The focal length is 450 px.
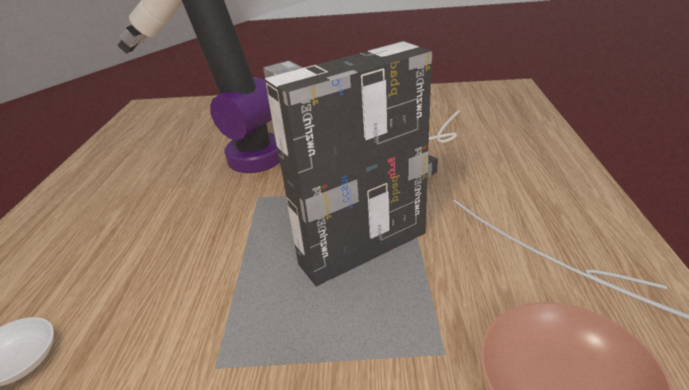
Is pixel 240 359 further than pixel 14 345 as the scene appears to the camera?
No

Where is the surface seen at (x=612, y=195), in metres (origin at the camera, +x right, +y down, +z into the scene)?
(0.440, 0.001, 0.744)

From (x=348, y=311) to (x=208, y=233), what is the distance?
291mm

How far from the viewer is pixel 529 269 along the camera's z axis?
620 millimetres

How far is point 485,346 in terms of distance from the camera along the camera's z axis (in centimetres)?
48.6

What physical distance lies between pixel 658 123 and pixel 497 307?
228.5 cm

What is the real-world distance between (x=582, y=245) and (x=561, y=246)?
0.031 m

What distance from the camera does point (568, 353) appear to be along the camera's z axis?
50.3 cm

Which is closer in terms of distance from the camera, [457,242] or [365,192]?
[365,192]

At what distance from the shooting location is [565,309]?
1.712 feet

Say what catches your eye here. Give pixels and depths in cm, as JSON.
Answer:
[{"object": "box", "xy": [353, 155], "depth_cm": 54.9}]

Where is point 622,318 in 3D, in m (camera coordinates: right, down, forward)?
(0.333, 0.148, 0.541)

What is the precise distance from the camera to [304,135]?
1.635 feet

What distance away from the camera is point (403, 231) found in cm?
66.6

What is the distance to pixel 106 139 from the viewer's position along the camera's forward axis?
1070 mm

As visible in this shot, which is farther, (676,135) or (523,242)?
(676,135)

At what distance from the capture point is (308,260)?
0.608 m

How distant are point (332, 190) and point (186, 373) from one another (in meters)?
0.273
